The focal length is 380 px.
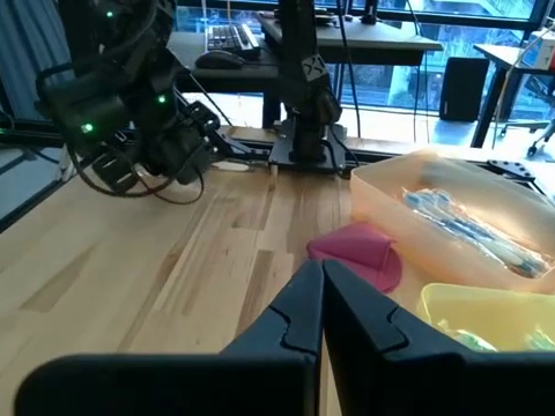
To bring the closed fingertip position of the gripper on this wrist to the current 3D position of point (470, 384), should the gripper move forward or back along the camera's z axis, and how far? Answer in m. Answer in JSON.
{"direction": "back", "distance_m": 0.075}

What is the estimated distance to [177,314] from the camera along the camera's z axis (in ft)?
1.200

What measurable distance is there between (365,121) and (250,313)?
11.066 ft

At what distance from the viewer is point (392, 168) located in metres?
0.548

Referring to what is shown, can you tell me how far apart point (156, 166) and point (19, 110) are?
294.0 centimetres

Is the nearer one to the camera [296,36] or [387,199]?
[387,199]

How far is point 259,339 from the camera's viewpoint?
6.1 cm

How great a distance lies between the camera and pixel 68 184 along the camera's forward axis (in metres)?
0.568

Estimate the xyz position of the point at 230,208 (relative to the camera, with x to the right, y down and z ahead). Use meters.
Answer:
(-0.066, 0.001, 0.532)

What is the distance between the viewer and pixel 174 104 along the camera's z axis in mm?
456

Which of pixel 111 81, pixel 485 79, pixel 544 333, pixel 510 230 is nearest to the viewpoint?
pixel 544 333

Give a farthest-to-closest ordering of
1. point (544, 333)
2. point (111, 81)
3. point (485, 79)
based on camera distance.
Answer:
point (485, 79) → point (111, 81) → point (544, 333)

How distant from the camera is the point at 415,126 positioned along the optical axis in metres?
3.457

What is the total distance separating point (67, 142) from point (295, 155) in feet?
1.140

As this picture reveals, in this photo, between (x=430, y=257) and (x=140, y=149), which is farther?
(x=140, y=149)

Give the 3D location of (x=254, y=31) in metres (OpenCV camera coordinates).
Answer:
(-0.076, -0.606, 1.282)

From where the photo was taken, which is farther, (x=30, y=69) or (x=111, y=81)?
(x=30, y=69)

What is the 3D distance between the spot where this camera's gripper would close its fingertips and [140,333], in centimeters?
29.0

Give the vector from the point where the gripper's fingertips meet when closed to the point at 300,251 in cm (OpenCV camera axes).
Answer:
(1.4, 3.4, 34.8)

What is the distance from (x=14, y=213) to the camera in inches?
19.56

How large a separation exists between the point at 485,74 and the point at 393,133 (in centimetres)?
101.1

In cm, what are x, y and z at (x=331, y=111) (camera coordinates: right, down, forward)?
(8.6, -15.3, 58.8)

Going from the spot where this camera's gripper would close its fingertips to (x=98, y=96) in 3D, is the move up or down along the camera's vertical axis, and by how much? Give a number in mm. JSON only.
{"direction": "up", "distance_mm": 136}

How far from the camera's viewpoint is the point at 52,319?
355 mm

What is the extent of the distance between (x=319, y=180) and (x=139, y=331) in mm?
369

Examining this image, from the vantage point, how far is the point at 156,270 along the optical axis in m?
0.417

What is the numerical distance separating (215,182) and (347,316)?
0.538m
